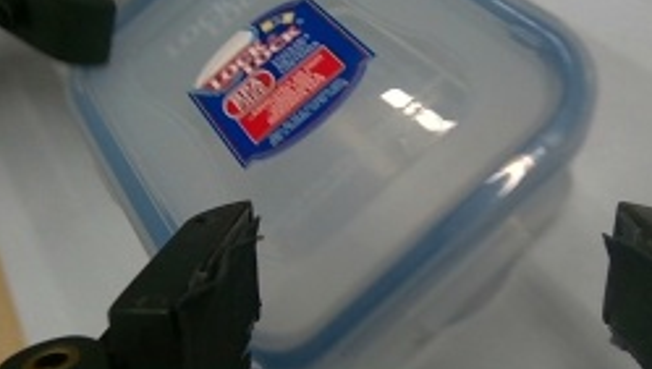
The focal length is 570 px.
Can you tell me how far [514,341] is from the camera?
0.436 feet

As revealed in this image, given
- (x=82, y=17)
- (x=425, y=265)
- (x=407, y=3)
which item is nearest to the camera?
(x=425, y=265)

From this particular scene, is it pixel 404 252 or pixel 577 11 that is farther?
pixel 577 11

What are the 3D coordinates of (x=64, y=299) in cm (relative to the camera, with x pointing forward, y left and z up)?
(20.0, 8.7, -3.9)

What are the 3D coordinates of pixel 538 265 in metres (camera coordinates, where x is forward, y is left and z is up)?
(0.138, -0.054, -0.020)

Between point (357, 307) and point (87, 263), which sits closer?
point (357, 307)

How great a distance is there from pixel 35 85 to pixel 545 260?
226 millimetres

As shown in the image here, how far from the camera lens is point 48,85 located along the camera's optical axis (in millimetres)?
256

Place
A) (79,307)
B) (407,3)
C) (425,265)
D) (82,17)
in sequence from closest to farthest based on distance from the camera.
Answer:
1. (425,265)
2. (407,3)
3. (82,17)
4. (79,307)

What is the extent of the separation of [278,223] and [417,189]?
2.4 cm

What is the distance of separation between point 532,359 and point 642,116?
0.07m

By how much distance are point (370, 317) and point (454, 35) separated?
51 millimetres

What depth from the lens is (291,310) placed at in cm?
8.9

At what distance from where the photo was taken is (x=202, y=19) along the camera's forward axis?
13.6 cm

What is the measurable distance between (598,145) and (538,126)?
0.07m

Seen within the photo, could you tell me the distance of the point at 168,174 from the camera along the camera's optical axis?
11.3 centimetres

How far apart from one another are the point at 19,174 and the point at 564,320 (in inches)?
8.31

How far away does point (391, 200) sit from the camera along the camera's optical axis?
8.9 centimetres

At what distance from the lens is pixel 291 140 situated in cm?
10.1

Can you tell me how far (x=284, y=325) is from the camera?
8.9 cm

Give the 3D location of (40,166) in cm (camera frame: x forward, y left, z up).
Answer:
(23.6, 11.1, 0.7)

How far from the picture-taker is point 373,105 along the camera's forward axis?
3.85 inches

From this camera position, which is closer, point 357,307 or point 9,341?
point 357,307
